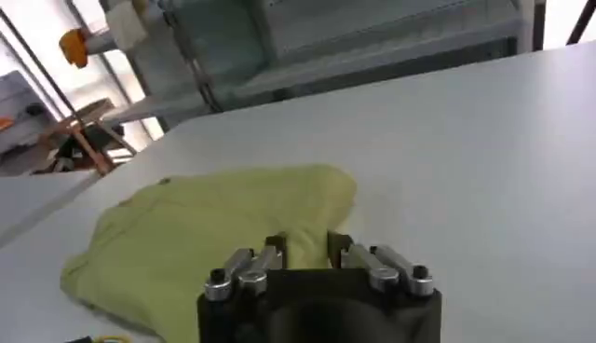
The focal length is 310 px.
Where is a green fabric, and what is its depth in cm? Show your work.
Location: (128, 287)
Edges: (97, 307), (336, 168)
Size in pixels = √((336 - 97)² + (307 - 168)²) = 276 px
Actual size ≈ 22.4 cm
Depth = focal length × actual size / size in pixels = 310 × 22.4 / 276 = 25.2 cm
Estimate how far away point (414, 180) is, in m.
0.263
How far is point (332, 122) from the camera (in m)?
0.428
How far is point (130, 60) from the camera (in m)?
1.800
